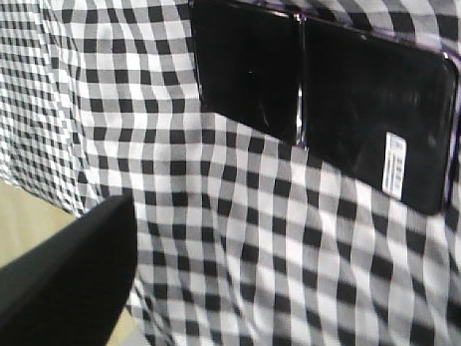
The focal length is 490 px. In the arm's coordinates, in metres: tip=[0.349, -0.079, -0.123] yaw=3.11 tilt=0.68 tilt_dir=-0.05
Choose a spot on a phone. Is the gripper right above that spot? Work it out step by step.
Phone: pixel (322, 98)
Where the gripper would land: (455, 122)
Gap right in the image ≈ -0.068 m
Gap up in the image ≈ -0.007 m (measured in the arm's xy plane; from this camera angle, the point appears above the landing spot)
Image right, in the arm's axes = (cos(yaw), sin(yaw)) = (cos(3.11), sin(3.11)) = (-1.000, 0.032)
Image up, in the arm's axes = (-sin(yaw), cos(yaw)) = (-0.032, -1.000)
Move = gap right * image right + gap up * image up = -0.068 * (-1.000, 0.032) + (-0.007) * (-0.032, -1.000) = (0.068, 0.005) m
New position = tip + move = (0.349, -0.079) + (0.068, 0.005) = (0.417, -0.074) m
Length of the move = sqrt(0.068^2 + 0.005^2) = 0.068 m
Lined up (within 0.02 m)? 0.068 >= 0.02, so no
